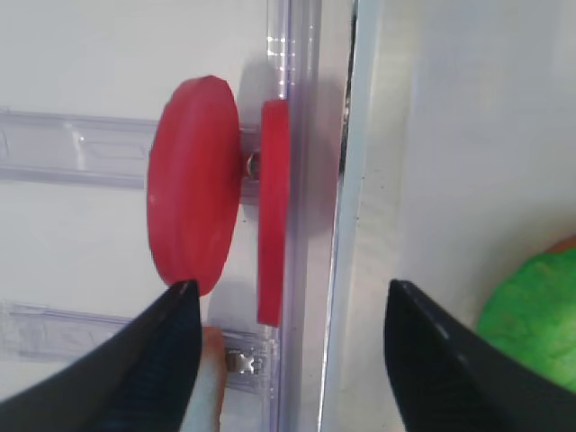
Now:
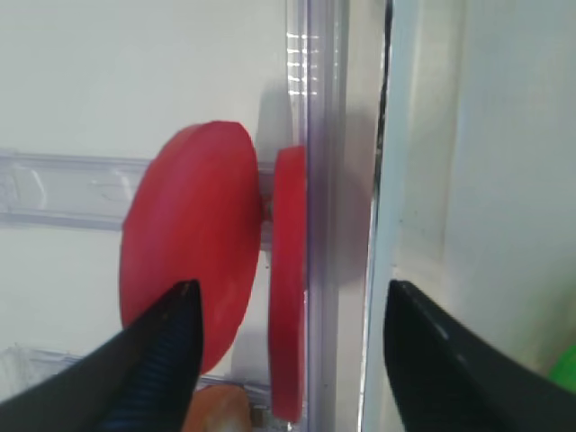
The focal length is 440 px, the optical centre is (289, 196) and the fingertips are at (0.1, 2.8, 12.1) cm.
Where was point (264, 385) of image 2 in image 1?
[236, 331]
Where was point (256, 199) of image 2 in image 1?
[237, 155]
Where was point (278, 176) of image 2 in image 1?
[264, 126]
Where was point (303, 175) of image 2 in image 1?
[287, 126]
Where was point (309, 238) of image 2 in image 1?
[290, 188]
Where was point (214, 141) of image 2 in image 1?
[210, 95]
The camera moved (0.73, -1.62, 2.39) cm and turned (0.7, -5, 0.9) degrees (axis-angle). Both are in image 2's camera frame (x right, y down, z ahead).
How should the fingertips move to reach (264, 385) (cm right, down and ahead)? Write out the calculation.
Same point in image 1: (236, 331)
Lens distortion: small
Without the rotation = (236, 331) rotated by (-0.7, 5, -0.9) degrees = (277, 337)
Shift in y = 337 - 385 = -48 px
Pixels from centre = 337 - 196 = 141 px
Depth = (focal length × move down - pixels from centre × move ahead) / shift = (440 × (-1.62) - 141 × 2.39) / (-48) = (-712.8 - 336.99) / (-48) = -1049.79 / (-48) = 21.9 cm
Right of the camera = (x - centre x) × depth / focal length = (264 - 289) × 21.9 / 440 = -1.2 cm
Down from the camera = (y - centre y) × depth / focal length = (385 - 196) × 21.9 / 440 = 9.4 cm
Offset = (right, down, depth) - fingertips = (-1.2, 9.4, 21.9) - (0.1, 2.8, 12.1) = (-1.3, 6.6, 9.8) cm
Would the fingertips close on that exact spot? no
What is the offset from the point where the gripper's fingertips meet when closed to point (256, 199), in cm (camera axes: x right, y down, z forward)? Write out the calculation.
Same point in image 1: (237, 155)
Lens distortion: small
Without the rotation = (237, 155) rotated by (-0.7, 5, -0.9) degrees = (275, 161)
Shift in y = 161 - 199 = -38 px
Pixels from centre = 161 - 196 = -35 px
Depth = (focal length × move down - pixels from centre × move ahead) / shift = (440 × (-1.62) - (-35) × 2.39) / (-38) = (-712.8 - (-83.65)) / (-38) = -629.15 / (-38) = 16.6 cm
Right of the camera = (x - centre x) × depth / focal length = (256 - 289) × 16.6 / 440 = -1.2 cm
Down from the camera = (y - centre y) × depth / focal length = (199 - 196) × 16.6 / 440 = 0.1 cm
Offset = (right, down, depth) - fingertips = (-1.2, 0.1, 16.6) - (0.1, 2.8, 12.1) = (-1.3, -2.7, 4.5) cm
Would the fingertips close on that exact spot? no
